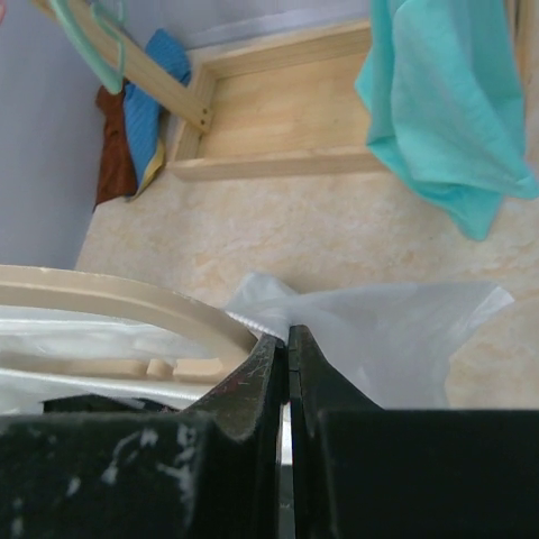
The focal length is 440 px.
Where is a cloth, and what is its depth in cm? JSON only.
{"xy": [439, 87], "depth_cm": 25.2}
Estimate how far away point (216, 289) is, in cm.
71.5
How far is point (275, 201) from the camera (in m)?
0.715
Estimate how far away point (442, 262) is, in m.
0.565
